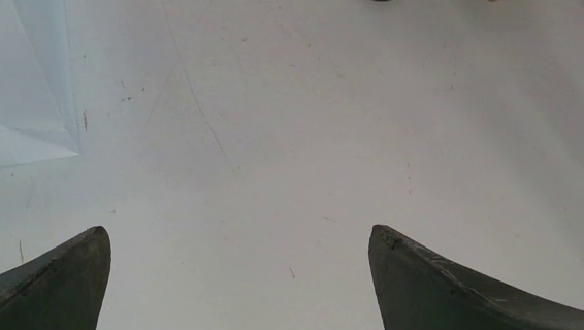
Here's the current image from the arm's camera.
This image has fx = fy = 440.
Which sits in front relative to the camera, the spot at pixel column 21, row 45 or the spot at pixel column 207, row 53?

the spot at pixel column 21, row 45

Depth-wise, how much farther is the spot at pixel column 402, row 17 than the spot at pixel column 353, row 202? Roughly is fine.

13 centimetres

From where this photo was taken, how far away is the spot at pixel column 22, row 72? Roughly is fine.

29 centimetres

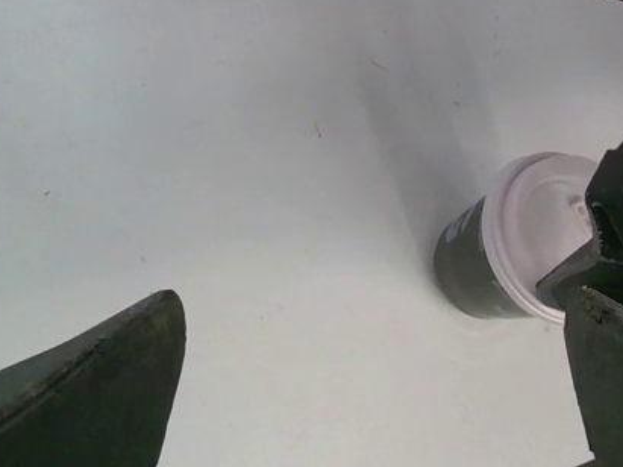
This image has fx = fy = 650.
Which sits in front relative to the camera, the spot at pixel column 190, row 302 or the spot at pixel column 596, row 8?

the spot at pixel column 190, row 302

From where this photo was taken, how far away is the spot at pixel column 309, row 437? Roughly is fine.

35 centimetres

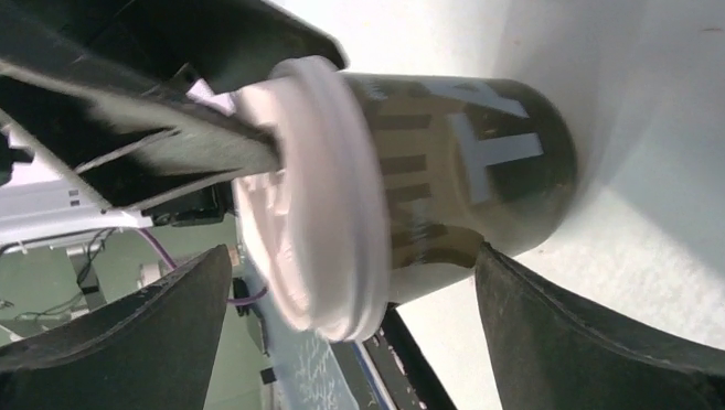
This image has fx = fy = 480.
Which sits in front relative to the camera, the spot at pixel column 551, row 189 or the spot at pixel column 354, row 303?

the spot at pixel column 354, row 303

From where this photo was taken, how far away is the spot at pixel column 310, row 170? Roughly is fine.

12 centimetres

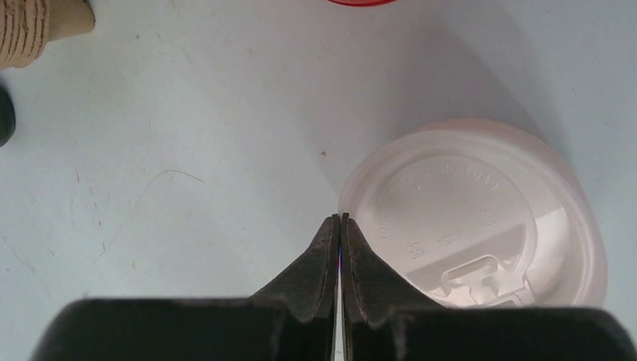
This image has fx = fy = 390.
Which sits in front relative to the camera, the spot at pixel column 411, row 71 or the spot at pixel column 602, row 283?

the spot at pixel column 602, row 283

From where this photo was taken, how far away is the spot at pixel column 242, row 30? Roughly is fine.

21 centimetres

